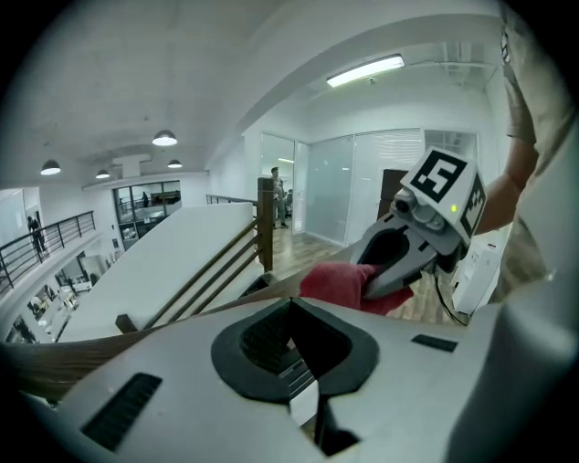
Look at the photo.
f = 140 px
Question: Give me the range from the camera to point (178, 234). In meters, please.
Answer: 1.26

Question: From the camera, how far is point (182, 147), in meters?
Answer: 4.34

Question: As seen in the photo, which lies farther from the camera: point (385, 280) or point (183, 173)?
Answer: point (183, 173)

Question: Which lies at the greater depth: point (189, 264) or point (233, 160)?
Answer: point (233, 160)

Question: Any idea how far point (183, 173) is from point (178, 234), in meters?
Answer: 6.37

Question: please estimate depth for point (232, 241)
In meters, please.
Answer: 1.61

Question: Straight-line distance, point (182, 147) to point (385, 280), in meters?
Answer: 7.12

